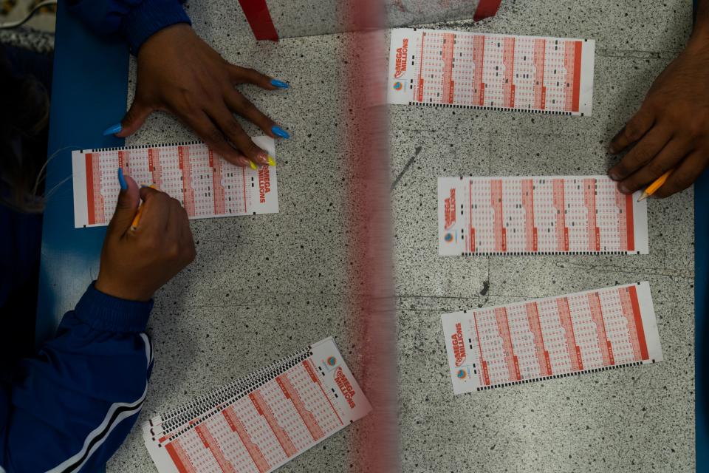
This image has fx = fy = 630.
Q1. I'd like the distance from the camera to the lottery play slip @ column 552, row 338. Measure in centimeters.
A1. approx. 63.6 centimeters

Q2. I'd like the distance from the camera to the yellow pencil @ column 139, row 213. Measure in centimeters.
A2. approx. 58.8 centimeters

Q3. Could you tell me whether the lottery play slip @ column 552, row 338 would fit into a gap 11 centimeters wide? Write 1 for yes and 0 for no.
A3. 1

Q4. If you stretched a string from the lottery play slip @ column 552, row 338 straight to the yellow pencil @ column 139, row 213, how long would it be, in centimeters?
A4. approx. 42.4 centimeters

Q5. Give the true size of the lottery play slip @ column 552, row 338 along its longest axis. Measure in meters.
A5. approx. 0.214 meters

